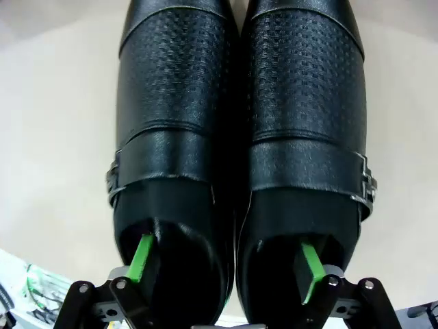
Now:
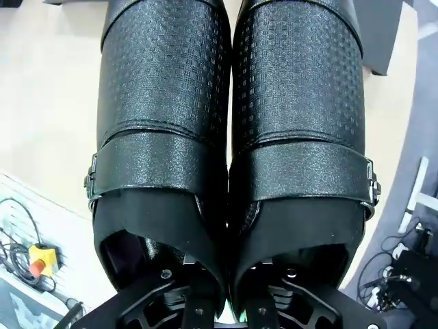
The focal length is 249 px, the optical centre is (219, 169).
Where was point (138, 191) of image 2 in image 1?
moved
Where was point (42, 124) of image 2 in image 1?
[25, 191]
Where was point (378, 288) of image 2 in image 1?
out of view
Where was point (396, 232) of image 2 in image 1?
out of view
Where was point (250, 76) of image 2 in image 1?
moved
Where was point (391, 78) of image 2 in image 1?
out of view
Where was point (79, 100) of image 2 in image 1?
[58, 143]
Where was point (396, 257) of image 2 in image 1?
out of view
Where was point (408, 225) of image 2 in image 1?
out of view
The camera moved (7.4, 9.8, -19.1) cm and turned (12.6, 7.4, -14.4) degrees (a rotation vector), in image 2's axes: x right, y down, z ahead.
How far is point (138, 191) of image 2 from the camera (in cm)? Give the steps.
Match in image 1: it moved, so can't triangulate
Depth ≈ 9.8 cm
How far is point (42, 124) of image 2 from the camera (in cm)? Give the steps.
Match in image 1: (25, 191)
Lens distortion: too large to triangulate
Depth ≈ 39.0 cm
